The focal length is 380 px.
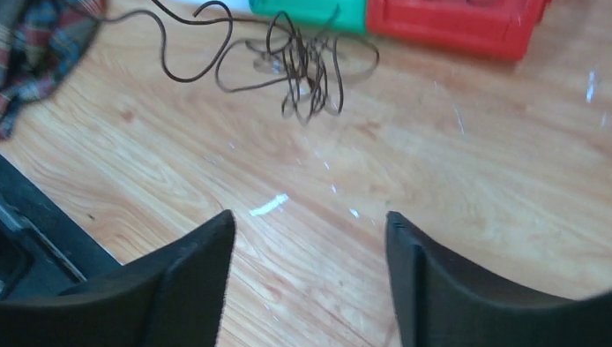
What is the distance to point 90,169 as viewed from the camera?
1.322ft

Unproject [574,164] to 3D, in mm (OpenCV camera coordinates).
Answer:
(174, -6, 235)

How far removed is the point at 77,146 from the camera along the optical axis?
425mm

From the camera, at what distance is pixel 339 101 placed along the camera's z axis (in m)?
0.32

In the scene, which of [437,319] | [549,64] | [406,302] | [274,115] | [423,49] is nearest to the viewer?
[437,319]

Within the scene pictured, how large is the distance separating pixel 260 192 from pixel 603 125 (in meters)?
0.25

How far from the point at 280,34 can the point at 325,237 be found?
0.21m

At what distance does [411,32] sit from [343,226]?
154mm

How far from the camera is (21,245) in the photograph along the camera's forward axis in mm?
393

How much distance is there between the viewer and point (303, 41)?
35.9 centimetres

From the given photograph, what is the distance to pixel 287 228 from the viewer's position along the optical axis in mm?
295

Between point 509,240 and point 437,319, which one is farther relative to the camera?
point 509,240

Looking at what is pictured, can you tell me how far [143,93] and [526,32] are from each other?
0.37 m

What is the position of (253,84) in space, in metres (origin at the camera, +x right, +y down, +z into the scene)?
(-0.049, -0.085, 0.363)

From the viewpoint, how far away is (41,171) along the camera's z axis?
1.413 ft

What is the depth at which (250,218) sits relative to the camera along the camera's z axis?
0.31 m

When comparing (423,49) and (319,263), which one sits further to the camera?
(423,49)

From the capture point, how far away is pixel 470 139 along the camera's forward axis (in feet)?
0.87

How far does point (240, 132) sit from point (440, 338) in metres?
0.29

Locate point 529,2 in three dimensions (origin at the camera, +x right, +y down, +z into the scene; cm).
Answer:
(14.0, -10.7, 22.7)

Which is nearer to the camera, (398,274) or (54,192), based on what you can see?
(398,274)

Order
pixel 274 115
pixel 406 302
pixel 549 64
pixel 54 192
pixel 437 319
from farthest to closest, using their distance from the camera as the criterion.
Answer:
pixel 54 192, pixel 274 115, pixel 549 64, pixel 406 302, pixel 437 319

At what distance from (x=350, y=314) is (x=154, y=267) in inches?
7.49
